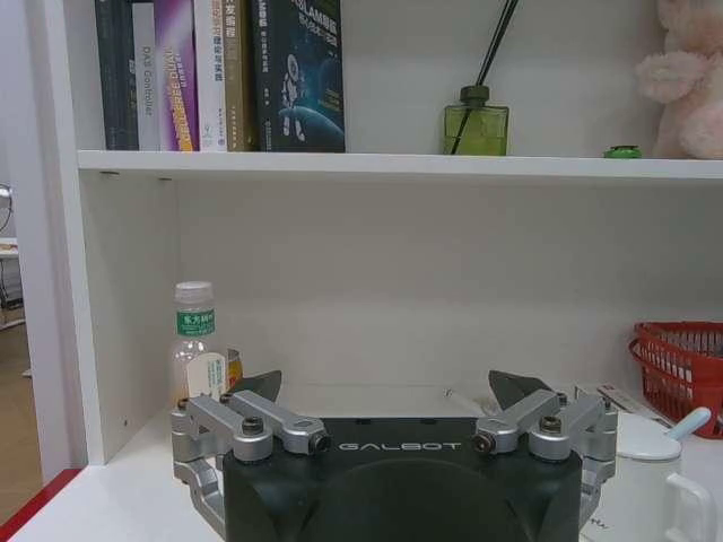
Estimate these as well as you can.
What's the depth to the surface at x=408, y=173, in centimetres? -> 44.0 cm
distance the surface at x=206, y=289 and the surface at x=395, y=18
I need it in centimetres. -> 46.8 cm
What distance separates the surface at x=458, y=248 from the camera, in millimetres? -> 671 mm
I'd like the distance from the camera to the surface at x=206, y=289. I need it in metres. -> 0.412 m
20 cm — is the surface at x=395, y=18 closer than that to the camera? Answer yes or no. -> no
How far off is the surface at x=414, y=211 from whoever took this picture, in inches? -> 26.0 in
